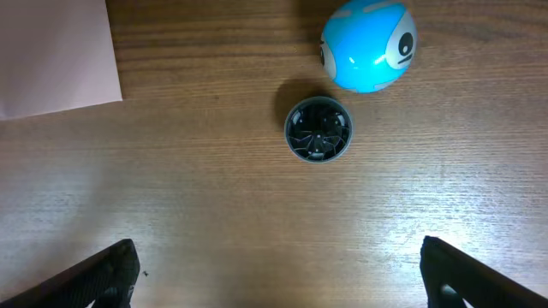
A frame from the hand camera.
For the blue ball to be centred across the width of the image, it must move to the left.
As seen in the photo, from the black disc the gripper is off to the left.
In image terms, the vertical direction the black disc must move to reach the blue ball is up.
